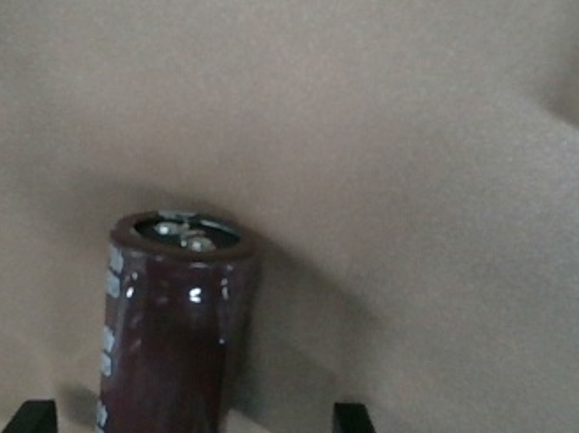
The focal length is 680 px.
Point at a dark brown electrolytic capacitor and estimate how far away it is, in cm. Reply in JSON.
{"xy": [176, 368], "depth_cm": 12.7}
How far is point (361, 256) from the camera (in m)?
0.150
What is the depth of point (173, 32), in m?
0.141
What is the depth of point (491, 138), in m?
0.141
